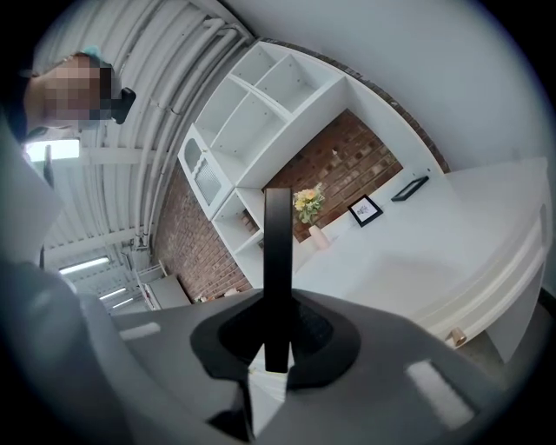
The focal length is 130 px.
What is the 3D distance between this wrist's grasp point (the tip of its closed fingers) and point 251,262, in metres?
0.69

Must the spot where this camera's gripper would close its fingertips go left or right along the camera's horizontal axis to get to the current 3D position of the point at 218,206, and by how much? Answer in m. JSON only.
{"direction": "left", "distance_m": 0.319}

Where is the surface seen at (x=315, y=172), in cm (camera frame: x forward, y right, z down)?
(71.7, 21.5, -29.5)

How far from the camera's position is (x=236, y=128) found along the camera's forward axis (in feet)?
2.06

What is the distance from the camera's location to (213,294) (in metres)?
1.46

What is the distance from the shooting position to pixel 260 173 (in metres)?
0.64

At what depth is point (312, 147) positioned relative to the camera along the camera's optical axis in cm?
69.5

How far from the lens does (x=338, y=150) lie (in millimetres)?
639

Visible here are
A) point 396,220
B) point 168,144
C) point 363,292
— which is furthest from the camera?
point 168,144

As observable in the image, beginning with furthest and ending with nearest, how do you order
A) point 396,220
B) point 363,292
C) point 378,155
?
1. point 378,155
2. point 396,220
3. point 363,292

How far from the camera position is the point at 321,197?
54.4 cm

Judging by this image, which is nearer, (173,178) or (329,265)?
(329,265)

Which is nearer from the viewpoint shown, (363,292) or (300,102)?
(363,292)

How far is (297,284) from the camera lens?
0.43 meters

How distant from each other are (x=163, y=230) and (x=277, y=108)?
256.1 centimetres

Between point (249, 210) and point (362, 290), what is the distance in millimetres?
519

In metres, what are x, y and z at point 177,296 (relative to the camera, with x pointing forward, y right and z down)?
(1.690, -1.673, 1.217)

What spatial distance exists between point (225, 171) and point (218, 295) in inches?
57.23

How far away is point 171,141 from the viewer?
1.15 m

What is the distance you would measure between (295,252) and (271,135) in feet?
2.29

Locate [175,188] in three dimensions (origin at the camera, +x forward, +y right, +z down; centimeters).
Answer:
(145.7, -138.3, -47.1)

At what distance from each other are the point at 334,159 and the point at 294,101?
419 mm

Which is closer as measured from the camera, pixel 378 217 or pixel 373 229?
pixel 373 229

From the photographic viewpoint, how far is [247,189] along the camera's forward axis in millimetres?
674

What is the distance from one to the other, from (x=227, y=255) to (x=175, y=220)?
1077 mm

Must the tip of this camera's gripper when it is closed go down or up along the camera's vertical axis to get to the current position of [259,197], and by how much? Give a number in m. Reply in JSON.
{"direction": "up", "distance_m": 0.197}

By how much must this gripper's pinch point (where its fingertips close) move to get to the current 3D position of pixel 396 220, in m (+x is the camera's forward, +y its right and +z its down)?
(0.212, 0.362, -0.062)
